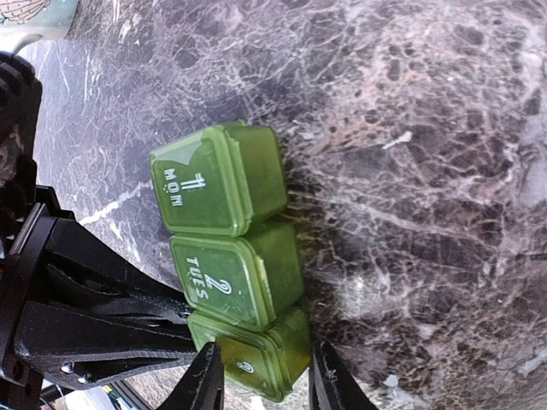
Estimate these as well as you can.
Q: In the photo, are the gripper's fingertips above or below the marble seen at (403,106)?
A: Below
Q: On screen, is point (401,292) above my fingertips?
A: Yes
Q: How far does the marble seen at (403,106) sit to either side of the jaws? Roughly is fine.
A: Right by 3 centimeters
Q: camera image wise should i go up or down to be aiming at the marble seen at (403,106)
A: Up
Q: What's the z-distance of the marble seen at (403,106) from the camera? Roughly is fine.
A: 7 centimeters
